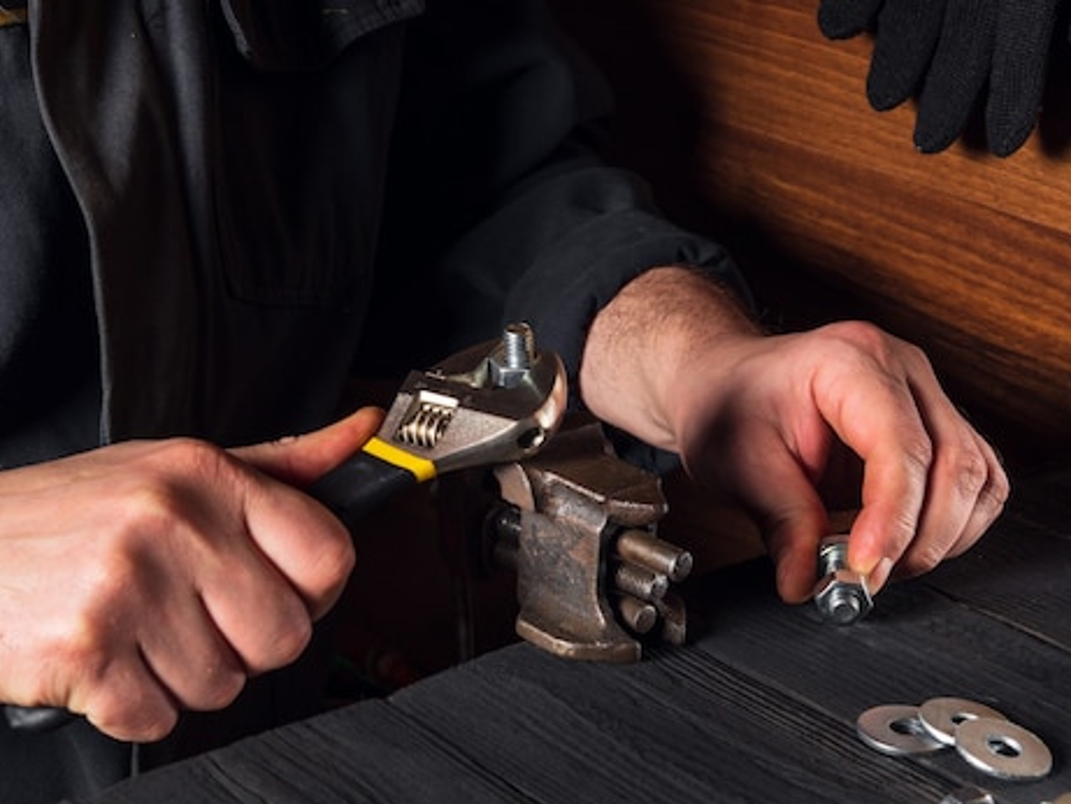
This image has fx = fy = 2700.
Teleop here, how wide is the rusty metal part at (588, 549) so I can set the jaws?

~6.0cm

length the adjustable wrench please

~23.5cm

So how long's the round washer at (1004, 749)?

~3.5cm

